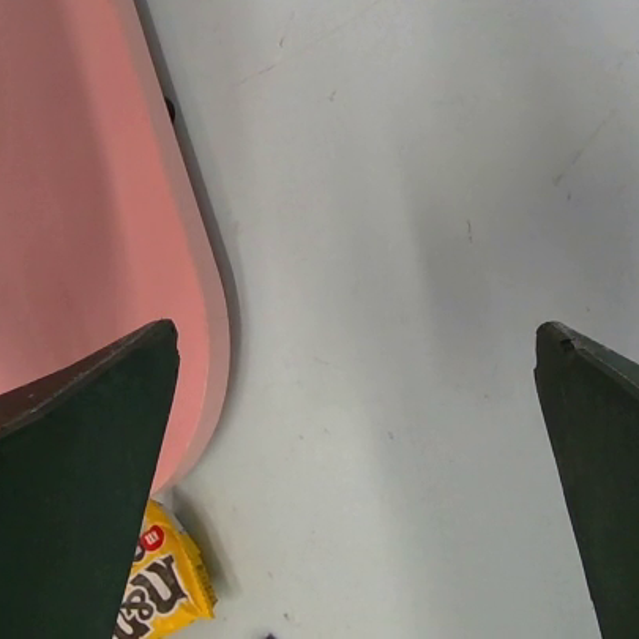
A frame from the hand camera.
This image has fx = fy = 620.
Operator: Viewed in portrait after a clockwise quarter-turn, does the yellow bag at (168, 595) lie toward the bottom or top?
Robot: top
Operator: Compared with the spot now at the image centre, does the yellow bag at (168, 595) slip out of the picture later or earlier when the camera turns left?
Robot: later
